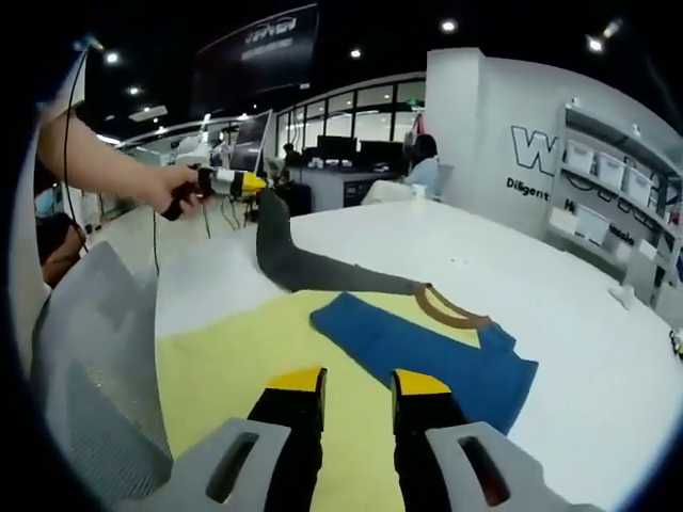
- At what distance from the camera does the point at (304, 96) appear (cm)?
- 447.0 centimeters
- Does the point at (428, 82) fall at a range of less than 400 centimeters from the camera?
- yes
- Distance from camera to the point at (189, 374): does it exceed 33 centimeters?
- no
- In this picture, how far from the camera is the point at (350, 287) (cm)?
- 38.0 centimeters
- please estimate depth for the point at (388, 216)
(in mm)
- 781 millimeters
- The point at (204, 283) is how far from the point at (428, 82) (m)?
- 3.077 meters
